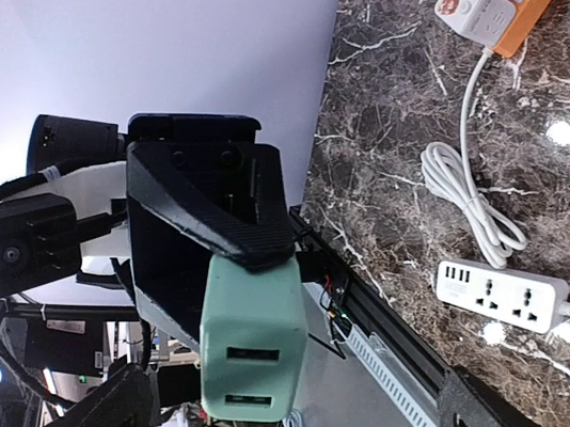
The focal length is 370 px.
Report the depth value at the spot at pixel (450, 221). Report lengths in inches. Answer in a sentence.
The spot at pixel (450, 221) has a depth from the camera of 16.8 in.
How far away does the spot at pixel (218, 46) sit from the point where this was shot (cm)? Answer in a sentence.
The spot at pixel (218, 46) lies at roughly 69.9 cm from the camera.
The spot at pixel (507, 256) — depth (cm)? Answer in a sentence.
The spot at pixel (507, 256) sits 33.1 cm from the camera.
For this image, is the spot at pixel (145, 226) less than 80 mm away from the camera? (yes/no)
no
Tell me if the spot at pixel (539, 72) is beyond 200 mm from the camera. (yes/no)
yes
